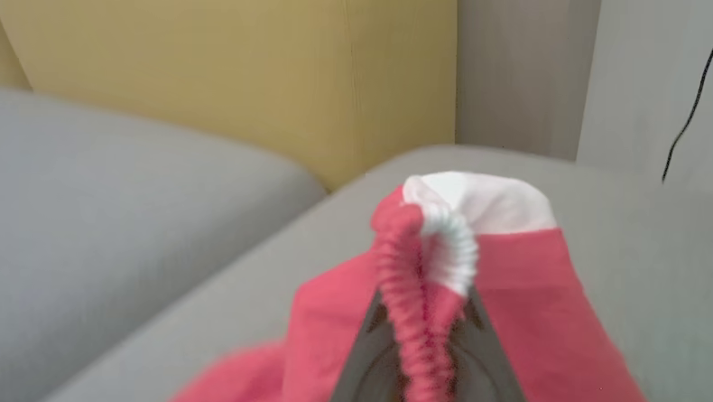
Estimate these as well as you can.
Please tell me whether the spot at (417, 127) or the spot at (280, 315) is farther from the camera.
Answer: spot at (417, 127)
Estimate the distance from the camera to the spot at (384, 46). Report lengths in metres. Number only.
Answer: 0.616
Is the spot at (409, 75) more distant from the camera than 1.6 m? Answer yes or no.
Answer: No
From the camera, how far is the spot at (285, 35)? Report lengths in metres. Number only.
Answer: 0.627
